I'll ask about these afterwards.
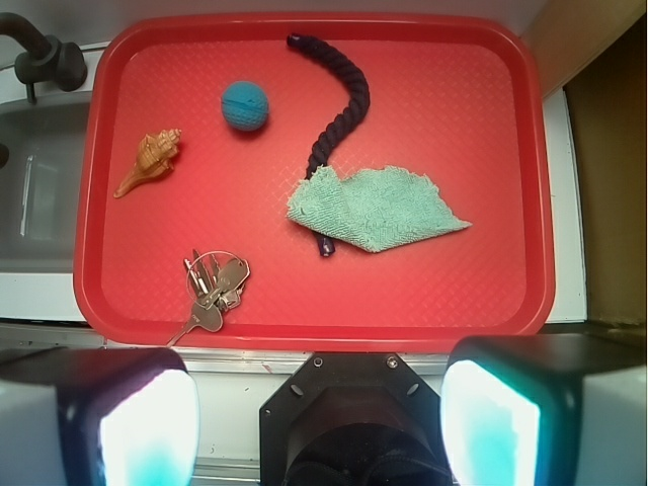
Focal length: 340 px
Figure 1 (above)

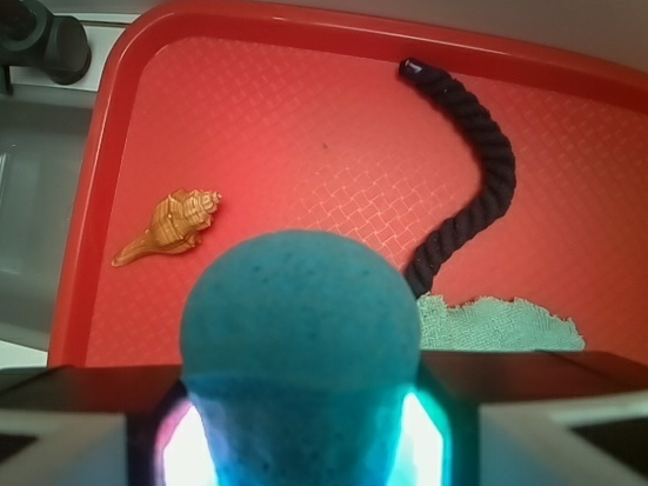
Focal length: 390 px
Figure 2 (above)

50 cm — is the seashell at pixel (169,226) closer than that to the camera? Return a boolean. true
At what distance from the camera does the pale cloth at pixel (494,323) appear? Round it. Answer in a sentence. It's roughly 23 cm from the lens.
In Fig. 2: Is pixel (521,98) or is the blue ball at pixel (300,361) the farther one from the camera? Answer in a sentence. Pixel (521,98) is further.
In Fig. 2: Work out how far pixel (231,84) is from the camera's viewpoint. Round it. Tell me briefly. Depth: 24 cm.
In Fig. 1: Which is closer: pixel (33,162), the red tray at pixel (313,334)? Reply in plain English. The red tray at pixel (313,334), by the look of it.
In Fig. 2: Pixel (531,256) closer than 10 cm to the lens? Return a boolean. false
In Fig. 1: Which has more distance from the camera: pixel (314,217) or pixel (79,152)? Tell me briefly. Farther: pixel (79,152)
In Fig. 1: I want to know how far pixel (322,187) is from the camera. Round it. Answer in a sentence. It's about 28 cm away.
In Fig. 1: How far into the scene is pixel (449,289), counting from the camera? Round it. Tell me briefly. 29 cm, roughly.
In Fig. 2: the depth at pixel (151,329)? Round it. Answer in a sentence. I'd estimate 24 cm.
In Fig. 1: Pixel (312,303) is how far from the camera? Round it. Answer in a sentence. It's about 29 cm away.
